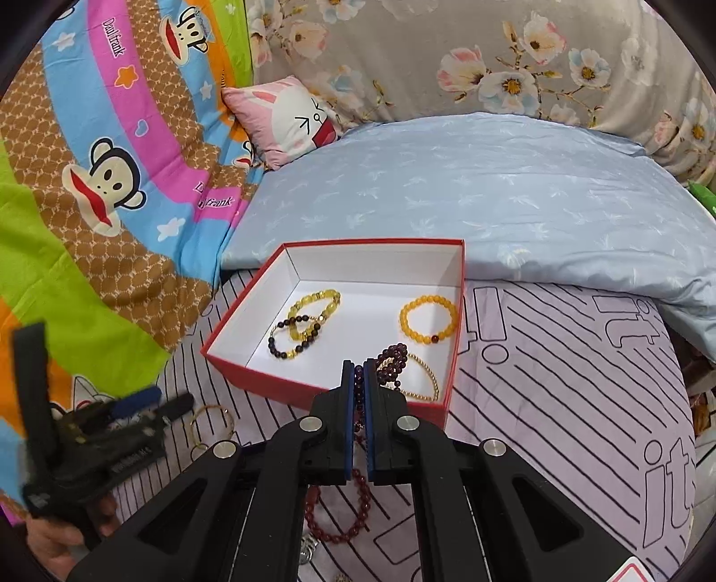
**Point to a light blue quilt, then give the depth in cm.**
(470, 188), 42.0 cm

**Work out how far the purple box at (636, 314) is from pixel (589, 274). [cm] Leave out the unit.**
Not in the image.

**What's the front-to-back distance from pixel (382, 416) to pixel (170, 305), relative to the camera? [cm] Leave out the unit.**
33.2

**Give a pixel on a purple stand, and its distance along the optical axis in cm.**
No purple stand in view.

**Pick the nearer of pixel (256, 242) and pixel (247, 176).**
pixel (256, 242)

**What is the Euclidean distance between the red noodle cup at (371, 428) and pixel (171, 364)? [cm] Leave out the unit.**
Not in the image.

